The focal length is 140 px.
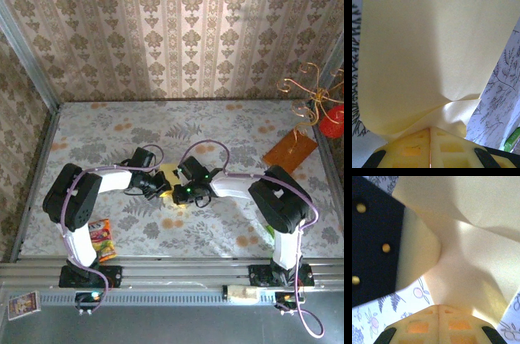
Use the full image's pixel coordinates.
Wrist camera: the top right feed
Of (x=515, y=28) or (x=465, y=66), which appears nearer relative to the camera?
(x=465, y=66)

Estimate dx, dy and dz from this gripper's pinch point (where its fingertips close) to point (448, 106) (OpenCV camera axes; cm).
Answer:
(1.3, -1.9, 0.1)

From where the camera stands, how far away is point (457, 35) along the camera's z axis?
0.073 metres

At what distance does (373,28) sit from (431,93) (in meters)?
0.046

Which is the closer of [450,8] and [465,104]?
[450,8]

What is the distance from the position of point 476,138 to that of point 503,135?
165 millimetres

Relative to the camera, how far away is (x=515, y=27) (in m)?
0.115

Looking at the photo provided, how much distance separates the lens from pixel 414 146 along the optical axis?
0.224ft

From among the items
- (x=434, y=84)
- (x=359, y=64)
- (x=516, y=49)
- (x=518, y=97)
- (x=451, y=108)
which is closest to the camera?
(x=359, y=64)

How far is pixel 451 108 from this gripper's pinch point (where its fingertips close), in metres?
0.023

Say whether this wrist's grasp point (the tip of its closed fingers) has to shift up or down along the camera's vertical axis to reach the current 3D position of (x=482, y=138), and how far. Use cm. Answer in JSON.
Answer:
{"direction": "down", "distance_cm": 4.4}

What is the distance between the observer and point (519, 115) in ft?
1.098

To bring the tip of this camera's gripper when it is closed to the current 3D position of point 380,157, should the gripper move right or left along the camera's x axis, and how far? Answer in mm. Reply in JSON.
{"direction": "left", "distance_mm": 19}

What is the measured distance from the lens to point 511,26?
11.0cm

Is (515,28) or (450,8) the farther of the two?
(515,28)

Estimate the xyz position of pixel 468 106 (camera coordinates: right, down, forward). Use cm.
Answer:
(2.7, 1.9, 11.6)

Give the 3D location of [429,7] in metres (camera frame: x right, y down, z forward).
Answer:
(-0.003, -0.031, 0.054)

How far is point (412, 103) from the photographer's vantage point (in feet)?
0.233

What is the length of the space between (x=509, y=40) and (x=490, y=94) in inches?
2.09

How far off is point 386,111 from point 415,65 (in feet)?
0.083

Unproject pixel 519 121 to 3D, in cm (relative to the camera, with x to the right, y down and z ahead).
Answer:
(22.3, 10.0, 37.8)

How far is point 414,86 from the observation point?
6.7 cm

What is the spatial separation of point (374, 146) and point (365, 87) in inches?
1.33

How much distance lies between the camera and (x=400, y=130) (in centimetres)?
7.3

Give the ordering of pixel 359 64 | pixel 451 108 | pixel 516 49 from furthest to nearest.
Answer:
pixel 516 49, pixel 451 108, pixel 359 64

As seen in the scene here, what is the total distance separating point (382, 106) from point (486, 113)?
5.34 inches

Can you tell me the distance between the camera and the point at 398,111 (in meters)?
0.067
